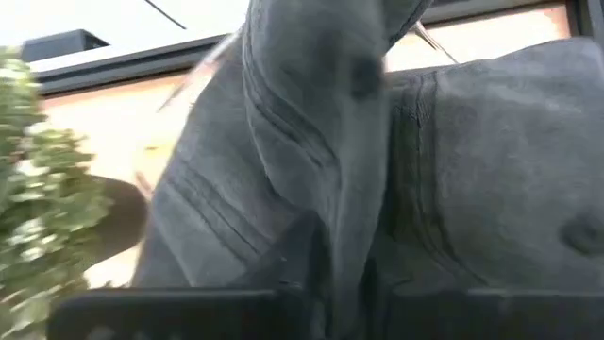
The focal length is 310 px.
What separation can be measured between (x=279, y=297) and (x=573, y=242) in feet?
0.321

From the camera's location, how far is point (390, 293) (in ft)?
0.207

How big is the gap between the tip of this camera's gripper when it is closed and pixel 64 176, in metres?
0.132

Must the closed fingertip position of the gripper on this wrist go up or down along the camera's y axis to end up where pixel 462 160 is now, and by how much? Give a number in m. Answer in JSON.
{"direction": "up", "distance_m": 0.023}

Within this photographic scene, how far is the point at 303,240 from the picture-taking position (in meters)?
0.079

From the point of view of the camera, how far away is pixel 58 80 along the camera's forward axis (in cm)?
29.9

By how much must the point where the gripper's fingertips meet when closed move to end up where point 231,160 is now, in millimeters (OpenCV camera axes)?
(-36, -23, 4)

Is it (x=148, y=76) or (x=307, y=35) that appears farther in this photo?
(x=148, y=76)

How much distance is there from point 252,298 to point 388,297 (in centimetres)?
4.0

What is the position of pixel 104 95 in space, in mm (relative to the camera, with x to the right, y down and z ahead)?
(-192, -75, 297)

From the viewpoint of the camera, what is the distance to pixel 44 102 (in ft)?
1.019

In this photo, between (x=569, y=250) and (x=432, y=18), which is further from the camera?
(x=432, y=18)

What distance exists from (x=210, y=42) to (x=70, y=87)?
0.155 meters

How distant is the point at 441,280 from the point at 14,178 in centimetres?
16.9

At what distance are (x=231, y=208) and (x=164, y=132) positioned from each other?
205 millimetres

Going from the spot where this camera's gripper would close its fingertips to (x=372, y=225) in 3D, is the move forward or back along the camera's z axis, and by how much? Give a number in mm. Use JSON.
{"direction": "back", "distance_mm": 29}

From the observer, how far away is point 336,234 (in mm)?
83

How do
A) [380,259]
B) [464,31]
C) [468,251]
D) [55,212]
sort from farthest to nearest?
1. [464,31]
2. [55,212]
3. [468,251]
4. [380,259]

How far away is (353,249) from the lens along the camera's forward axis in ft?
0.278

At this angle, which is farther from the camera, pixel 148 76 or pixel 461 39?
pixel 148 76

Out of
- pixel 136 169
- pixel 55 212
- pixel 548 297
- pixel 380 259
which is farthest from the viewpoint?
pixel 136 169

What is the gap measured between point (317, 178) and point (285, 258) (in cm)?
3.1

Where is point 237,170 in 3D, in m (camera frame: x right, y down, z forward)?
(-0.023, -0.001, 0.112)

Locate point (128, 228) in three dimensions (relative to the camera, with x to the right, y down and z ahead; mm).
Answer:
(-152, 50, 271)

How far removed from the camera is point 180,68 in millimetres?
277

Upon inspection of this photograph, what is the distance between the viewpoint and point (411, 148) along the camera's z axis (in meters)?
0.106

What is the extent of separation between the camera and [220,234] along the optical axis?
0.111 metres
